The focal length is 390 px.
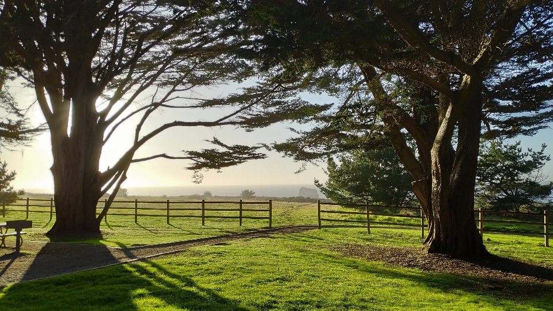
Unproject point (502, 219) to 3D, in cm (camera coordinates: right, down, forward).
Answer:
(1254, 353, 2178)

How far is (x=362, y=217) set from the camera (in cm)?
1936

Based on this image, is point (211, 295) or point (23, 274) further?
point (23, 274)

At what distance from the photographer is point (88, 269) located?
6.89m

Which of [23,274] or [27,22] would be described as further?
[27,22]

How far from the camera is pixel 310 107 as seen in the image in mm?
12609

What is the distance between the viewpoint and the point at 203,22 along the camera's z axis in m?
11.8

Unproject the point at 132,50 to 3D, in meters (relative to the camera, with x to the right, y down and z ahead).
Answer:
(-4.99, -3.63, 13.57)

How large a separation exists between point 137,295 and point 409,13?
675cm

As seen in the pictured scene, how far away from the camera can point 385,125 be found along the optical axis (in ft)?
31.3

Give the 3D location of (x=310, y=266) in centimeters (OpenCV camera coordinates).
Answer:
(62, 205, 727)

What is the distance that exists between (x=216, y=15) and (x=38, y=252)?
685cm

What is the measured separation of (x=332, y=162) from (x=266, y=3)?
1805 cm

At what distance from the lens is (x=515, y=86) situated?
30.3 ft

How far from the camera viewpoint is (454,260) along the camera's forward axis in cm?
805

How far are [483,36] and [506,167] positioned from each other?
17035mm

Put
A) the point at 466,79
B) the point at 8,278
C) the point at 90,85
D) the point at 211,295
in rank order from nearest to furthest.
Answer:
the point at 211,295 < the point at 8,278 < the point at 466,79 < the point at 90,85

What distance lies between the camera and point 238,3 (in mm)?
7473

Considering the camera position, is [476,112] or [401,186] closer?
[476,112]

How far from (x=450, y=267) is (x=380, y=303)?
3.23 meters

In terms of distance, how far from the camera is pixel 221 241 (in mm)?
10734

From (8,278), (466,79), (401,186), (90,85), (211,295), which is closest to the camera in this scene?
(211,295)

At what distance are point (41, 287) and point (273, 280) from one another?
3.38 metres
